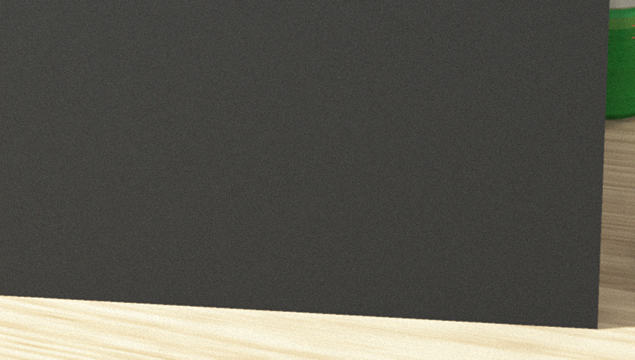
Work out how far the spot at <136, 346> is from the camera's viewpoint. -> 77.9cm
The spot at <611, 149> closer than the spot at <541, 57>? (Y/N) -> N
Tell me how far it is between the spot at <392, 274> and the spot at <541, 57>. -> 15.7cm
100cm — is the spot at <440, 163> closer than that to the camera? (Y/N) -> Y
